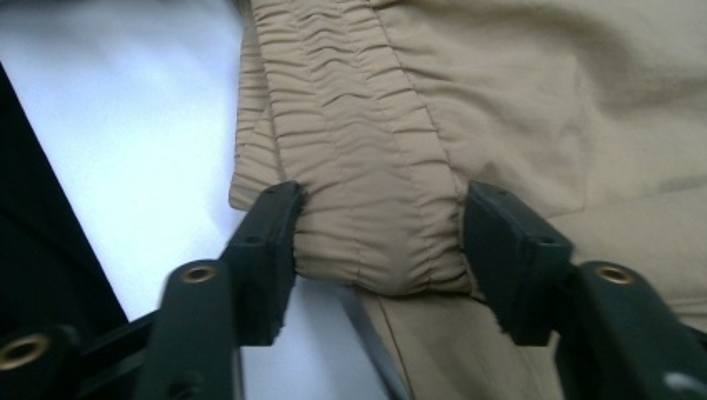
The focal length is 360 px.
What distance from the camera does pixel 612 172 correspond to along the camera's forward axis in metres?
0.114

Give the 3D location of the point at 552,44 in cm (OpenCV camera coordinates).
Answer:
(8.2, -6.4, 14.7)

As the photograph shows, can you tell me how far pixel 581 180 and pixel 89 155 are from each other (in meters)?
0.180

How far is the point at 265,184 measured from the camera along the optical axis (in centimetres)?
10.6

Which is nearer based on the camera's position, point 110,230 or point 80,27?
point 110,230

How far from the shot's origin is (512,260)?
0.239 ft

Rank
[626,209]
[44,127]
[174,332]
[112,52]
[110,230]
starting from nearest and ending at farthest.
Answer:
[174,332] → [626,209] → [110,230] → [44,127] → [112,52]

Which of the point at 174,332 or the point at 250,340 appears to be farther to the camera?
the point at 250,340

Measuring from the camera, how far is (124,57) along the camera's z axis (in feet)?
0.585

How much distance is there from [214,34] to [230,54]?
0.020 m

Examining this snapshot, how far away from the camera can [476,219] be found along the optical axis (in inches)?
3.54

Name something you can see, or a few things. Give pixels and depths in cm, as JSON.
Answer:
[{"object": "waistband", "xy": [350, 107], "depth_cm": 11.5}]

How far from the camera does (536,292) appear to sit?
0.070 m

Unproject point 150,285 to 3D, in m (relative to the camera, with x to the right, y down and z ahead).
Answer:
(-0.065, 0.028, 0.116)

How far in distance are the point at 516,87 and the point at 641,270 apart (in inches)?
2.83

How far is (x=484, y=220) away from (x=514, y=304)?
21mm

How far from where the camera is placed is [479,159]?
4.34 inches

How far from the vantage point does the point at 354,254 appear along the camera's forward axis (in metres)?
0.096
